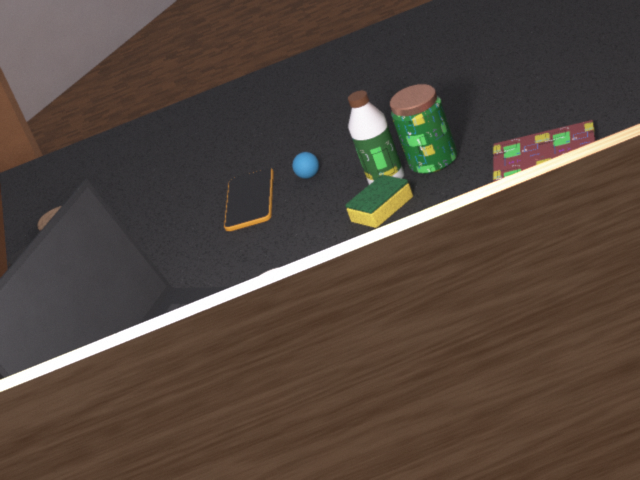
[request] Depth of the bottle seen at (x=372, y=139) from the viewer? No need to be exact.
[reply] Depth: 2.6 m.
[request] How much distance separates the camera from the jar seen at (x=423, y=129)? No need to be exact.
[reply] 2.6 m from the camera.
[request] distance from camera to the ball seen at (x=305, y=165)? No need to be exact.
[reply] 2.7 m or so.
